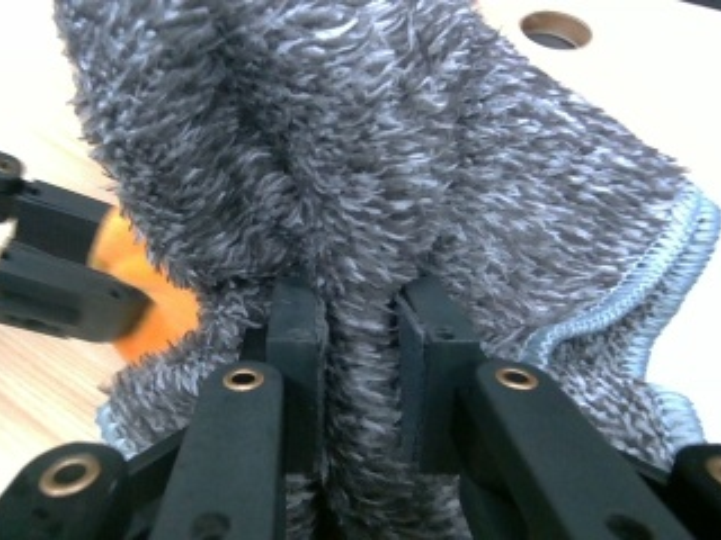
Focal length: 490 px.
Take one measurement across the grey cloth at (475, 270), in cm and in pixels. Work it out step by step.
Real span ≈ 11.3 cm
Edge pixels: (167, 270), (701, 270)
Span in the image = 701 − 167 = 534 px
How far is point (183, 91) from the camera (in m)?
0.083
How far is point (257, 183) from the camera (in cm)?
9.3
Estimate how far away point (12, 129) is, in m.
0.290
